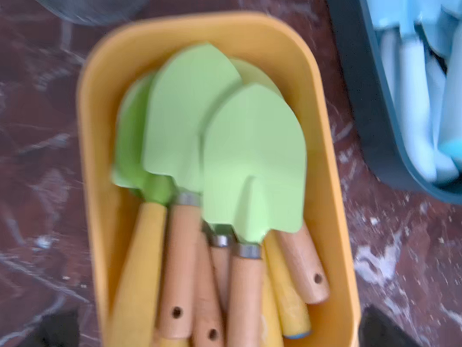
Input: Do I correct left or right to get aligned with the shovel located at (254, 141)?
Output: right
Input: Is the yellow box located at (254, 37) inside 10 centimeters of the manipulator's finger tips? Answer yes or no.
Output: No.
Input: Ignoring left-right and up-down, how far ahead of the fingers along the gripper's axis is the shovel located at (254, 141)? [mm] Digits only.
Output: 130
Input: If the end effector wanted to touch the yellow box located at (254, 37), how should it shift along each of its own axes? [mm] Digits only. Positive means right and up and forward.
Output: (28, 65, 170)
